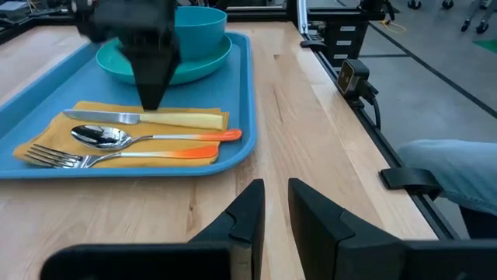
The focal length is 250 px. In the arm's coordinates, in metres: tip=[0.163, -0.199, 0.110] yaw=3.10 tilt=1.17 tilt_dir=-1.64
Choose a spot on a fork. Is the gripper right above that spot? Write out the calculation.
Fork: pixel (175, 153)
Spot straight below the gripper: below the picture
Offset right in the picture ≈ -0.092 m
Offset up in the picture ≈ 0.138 m
Picture right, in the arm's axes = (cos(yaw), sin(yaw)) = (cos(3.10), sin(3.10)) = (-0.999, 0.042)
Picture up, in the arm's axes = (-sin(yaw), cos(yaw)) = (-0.042, -0.999)
Move = offset right * picture right + offset up * picture up = -0.092 * (-0.999, 0.042) + 0.138 * (-0.042, -0.999) = (0.086, -0.142) m
Target = tip + move = (0.163, -0.199) + (0.086, -0.142) = (0.249, -0.341) m
Distance to move = sqrt(0.086^2 + (-0.142)^2) = 0.166 m
Lined up (within 0.02 m)? 0.166 >= 0.02, so no
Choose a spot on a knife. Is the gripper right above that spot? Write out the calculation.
Knife: pixel (179, 119)
Spot straight below the gripper: below the picture
Offset right in the picture ≈ -0.099 m
Offset up in the picture ≈ 0.201 m
Picture right, in the arm's axes = (cos(yaw), sin(yaw)) = (cos(3.10), sin(3.10)) = (-0.999, 0.042)
Picture up, in the arm's axes = (-sin(yaw), cos(yaw)) = (-0.042, -0.999)
Move = offset right * picture right + offset up * picture up = -0.099 * (-0.999, 0.042) + 0.201 * (-0.042, -0.999) = (0.090, -0.205) m
Target = tip + move = (0.163, -0.199) + (0.090, -0.205) = (0.253, -0.404) m
Distance to move = sqrt(0.090^2 + (-0.205)^2) = 0.224 m
Lined up (within 0.02 m)? 0.224 >= 0.02, so no
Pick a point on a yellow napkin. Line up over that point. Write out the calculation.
Yellow napkin: pixel (54, 128)
Spot straight below the gripper: below the picture
Offset right in the picture ≈ -0.251 m
Offset up in the picture ≈ 0.175 m
Picture right, in the arm's axes = (cos(yaw), sin(yaw)) = (cos(3.10), sin(3.10)) = (-0.999, 0.042)
Picture up, in the arm's axes = (-sin(yaw), cos(yaw)) = (-0.042, -0.999)
Move = offset right * picture right + offset up * picture up = -0.251 * (-0.999, 0.042) + 0.175 * (-0.042, -0.999) = (0.243, -0.185) m
Target = tip + move = (0.163, -0.199) + (0.243, -0.185) = (0.406, -0.384) m
Distance to move = sqrt(0.243^2 + (-0.185)^2) = 0.305 m
Lined up before the move (within 0.02 m)? 0.305 >= 0.02, so no
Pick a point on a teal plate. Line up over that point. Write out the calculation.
Teal plate: pixel (210, 65)
Spot straight below the gripper: below the picture
Offset right in the picture ≈ -0.073 m
Offset up in the picture ≈ 0.332 m
Picture right, in the arm's axes = (cos(yaw), sin(yaw)) = (cos(3.10), sin(3.10)) = (-0.999, 0.042)
Picture up, in the arm's axes = (-sin(yaw), cos(yaw)) = (-0.042, -0.999)
Move = offset right * picture right + offset up * picture up = -0.073 * (-0.999, 0.042) + 0.332 * (-0.042, -0.999) = (0.059, -0.335) m
Target = tip + move = (0.163, -0.199) + (0.059, -0.335) = (0.222, -0.534) m
Distance to move = sqrt(0.059^2 + (-0.335)^2) = 0.340 m
Lined up before the move (within 0.02 m)? 0.340 >= 0.02, so no
